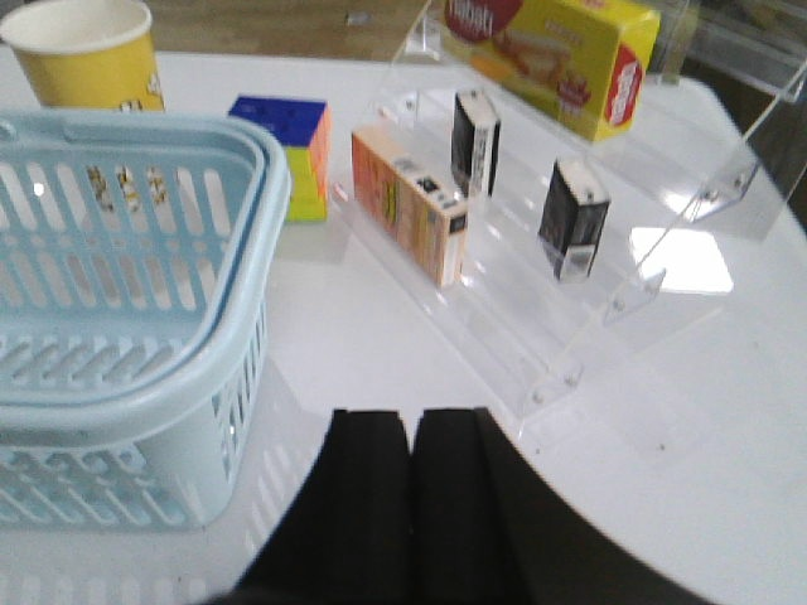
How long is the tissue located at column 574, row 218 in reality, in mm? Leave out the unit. 81
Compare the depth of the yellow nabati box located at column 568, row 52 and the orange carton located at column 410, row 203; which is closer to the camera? yellow nabati box
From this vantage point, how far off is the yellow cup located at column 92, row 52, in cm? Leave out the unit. 48.6
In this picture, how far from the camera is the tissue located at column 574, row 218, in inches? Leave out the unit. 15.9
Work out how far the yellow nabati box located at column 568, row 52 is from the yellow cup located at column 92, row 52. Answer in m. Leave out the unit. 0.359
